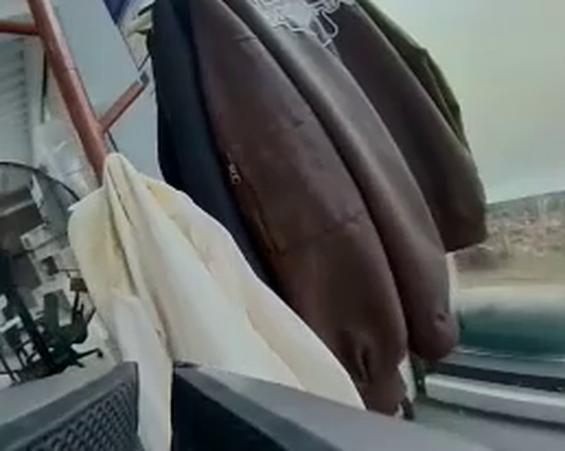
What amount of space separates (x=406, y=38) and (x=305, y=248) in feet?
1.79

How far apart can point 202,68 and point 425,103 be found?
44.8 centimetres

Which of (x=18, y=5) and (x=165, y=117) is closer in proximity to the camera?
(x=165, y=117)

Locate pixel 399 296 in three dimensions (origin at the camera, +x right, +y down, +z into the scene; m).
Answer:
(0.162, 0.096, 0.473)

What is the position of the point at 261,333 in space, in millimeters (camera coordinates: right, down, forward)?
(-17, 107, 329)

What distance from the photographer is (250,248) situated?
0.45 m

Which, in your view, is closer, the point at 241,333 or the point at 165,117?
the point at 241,333

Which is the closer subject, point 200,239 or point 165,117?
point 200,239

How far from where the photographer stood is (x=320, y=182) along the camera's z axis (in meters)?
0.43

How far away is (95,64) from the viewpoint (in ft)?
4.35

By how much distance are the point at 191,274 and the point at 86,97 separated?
265mm

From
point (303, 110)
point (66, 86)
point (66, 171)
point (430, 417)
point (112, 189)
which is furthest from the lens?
point (66, 171)

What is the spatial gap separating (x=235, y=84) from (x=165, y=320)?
0.32m

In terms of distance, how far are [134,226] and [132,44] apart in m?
1.05

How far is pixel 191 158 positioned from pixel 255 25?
0.714 ft

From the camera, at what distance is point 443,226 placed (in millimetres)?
683

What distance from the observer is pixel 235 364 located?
0.30 metres

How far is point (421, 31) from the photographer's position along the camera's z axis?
79.2 centimetres

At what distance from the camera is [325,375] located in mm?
349

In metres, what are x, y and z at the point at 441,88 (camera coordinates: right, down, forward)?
(0.363, -0.287, 0.719)

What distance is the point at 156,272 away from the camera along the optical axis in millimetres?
294

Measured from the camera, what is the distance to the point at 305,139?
43.5 cm

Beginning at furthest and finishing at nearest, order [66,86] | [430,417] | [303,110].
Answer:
[430,417]
[303,110]
[66,86]
